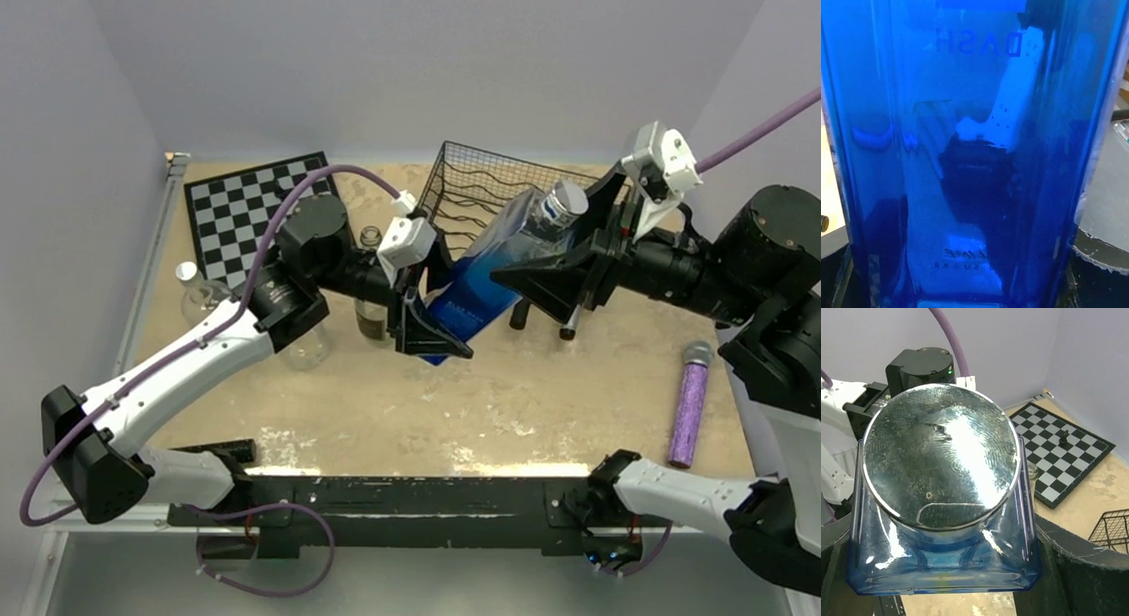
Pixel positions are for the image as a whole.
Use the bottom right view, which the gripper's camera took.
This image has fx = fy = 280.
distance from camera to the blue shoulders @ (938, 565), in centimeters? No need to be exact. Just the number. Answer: 8
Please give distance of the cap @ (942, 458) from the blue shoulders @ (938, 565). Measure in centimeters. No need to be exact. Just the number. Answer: 3
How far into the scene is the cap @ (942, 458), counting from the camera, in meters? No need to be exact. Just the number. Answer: 0.09
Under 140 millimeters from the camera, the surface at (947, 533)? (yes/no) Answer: yes
